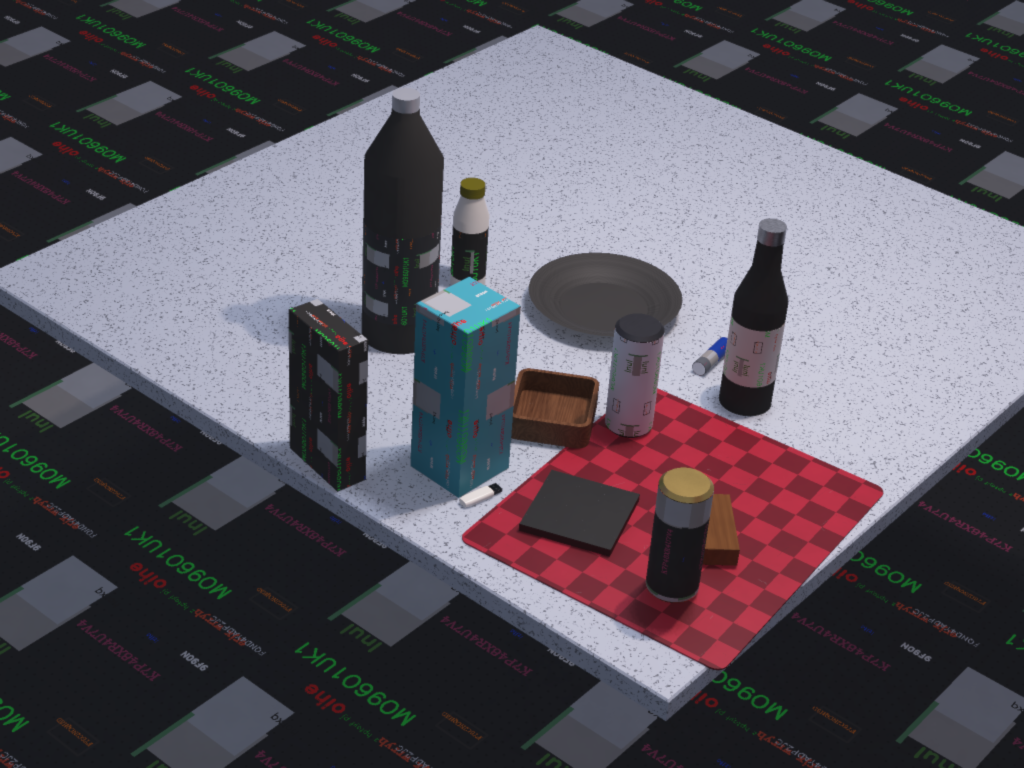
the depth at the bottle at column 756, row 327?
208 cm
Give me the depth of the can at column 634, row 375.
204 cm
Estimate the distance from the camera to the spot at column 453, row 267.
231 cm
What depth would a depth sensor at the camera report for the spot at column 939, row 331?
231 cm
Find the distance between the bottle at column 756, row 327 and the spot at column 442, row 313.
38 cm
